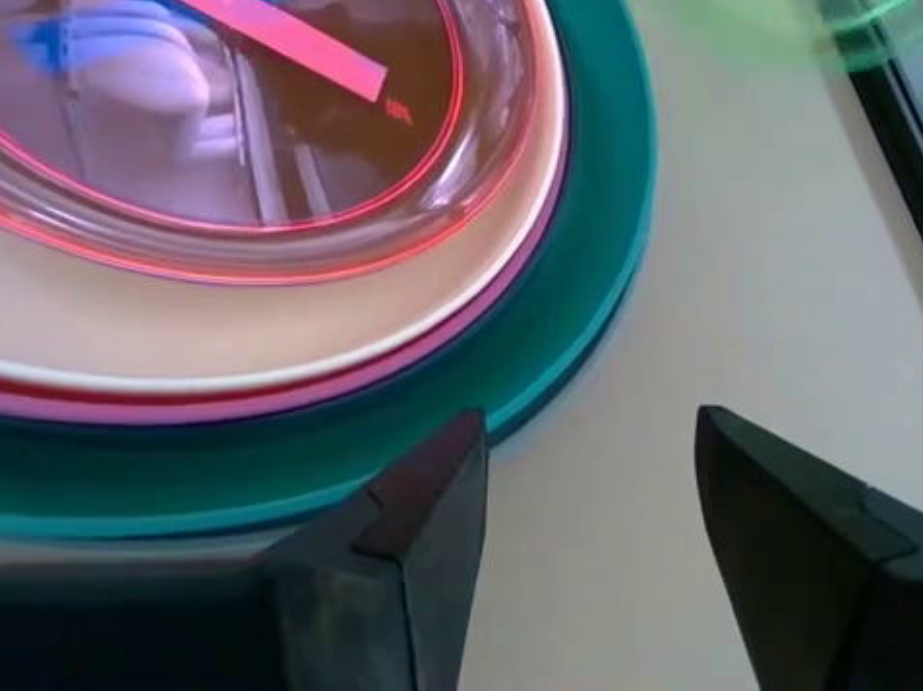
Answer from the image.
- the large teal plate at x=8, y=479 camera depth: 4.1 in
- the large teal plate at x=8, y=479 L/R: left
